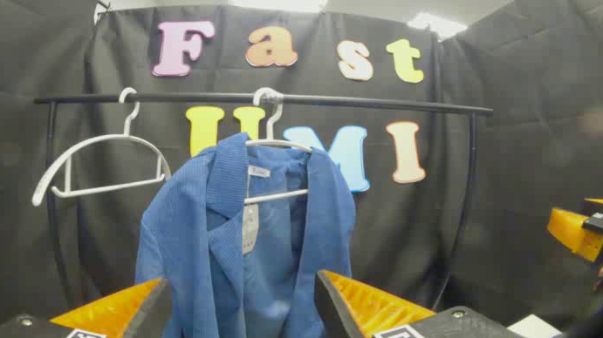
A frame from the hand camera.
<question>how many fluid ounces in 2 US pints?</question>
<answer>32 fl oz</answer>
<question>How much larger is the depth of the spot at pixel column 119, row 39 than that of the spot at pixel column 238, row 249? [cm] Roughly is fine.</question>
<answer>68</answer>
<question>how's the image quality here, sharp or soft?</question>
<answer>A bit soft and low-res</answer>
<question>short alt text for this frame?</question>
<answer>Gripper facing a clothes rack with a jacket</answer>
<question>What is the depth value of the black rail near column 207, row 98? [cm] Roughly is fine.</question>
<answer>52</answer>
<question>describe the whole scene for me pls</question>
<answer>A blue corduroy-style jacket with a tag hangs on a white hanger from a dark rail, with an empty white hanger to its left. Behind it is a black fabric backdrop with colorful letters reading "Fast UMI". Orange and black gripper fingers show at the bottom of the frame.</answer>
